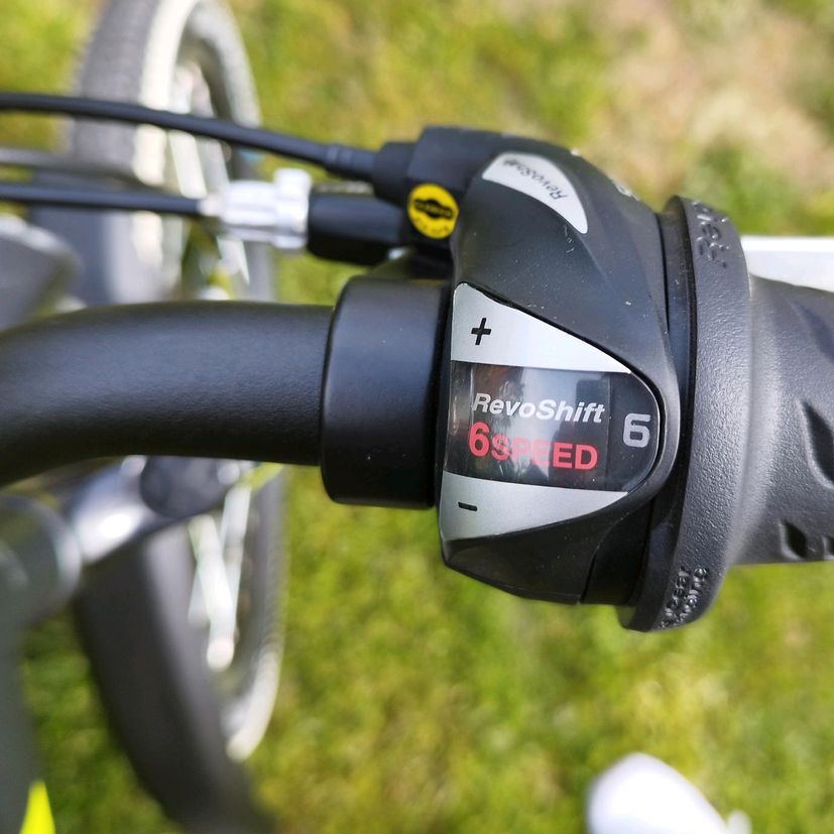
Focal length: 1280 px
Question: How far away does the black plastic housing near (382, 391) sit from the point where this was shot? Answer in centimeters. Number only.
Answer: 17.0

